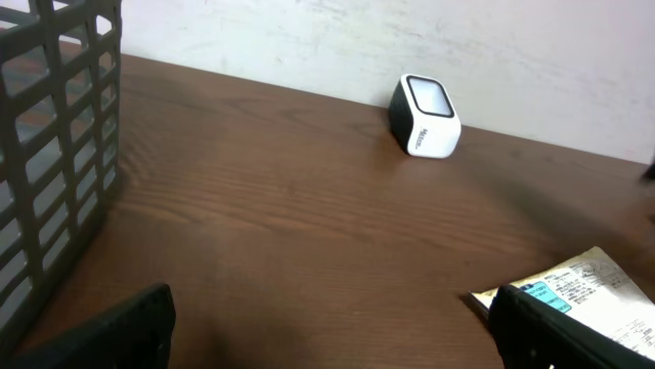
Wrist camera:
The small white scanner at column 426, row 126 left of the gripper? no
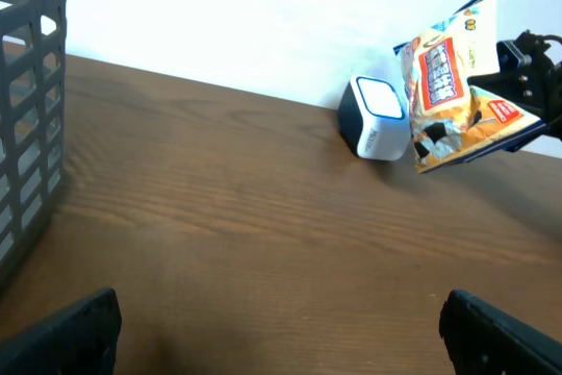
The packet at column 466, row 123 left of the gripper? no
